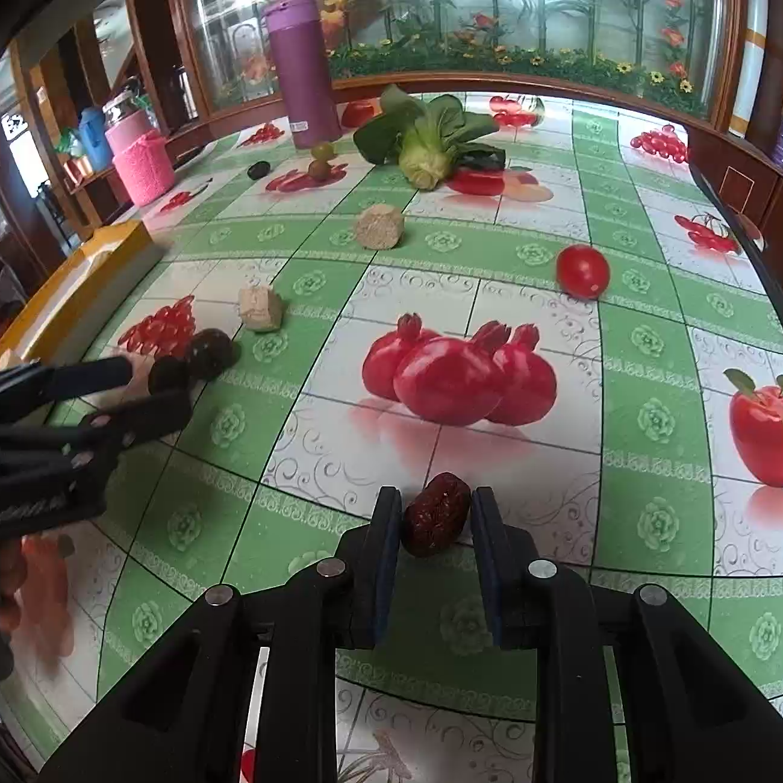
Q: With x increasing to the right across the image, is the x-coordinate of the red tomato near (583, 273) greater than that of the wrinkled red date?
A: yes
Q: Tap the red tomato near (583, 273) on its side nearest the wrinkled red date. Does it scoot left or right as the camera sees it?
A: right
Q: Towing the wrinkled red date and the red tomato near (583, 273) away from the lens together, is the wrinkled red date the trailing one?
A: yes
